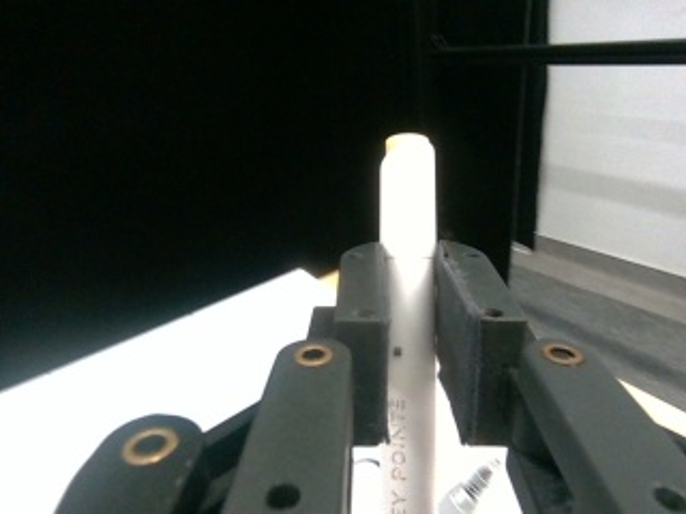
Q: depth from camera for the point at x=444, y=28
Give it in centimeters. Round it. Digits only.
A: 117
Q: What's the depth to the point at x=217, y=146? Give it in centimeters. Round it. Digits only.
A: 82
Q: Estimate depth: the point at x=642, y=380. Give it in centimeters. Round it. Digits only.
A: 113
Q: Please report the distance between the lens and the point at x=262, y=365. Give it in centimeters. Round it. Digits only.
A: 38
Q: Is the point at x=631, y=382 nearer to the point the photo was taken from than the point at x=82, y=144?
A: no
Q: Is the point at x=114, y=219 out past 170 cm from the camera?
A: no
